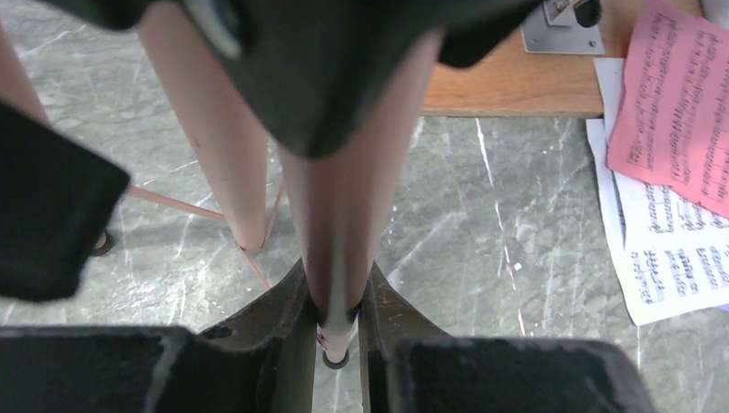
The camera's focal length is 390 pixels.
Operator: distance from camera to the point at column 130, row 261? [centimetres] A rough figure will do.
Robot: 28 cm.
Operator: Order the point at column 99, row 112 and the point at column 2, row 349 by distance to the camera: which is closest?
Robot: The point at column 2, row 349.
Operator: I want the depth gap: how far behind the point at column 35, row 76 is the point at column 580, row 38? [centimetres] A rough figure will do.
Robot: 13 cm.
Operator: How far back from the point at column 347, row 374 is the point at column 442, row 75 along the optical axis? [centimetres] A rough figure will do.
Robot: 6 cm.
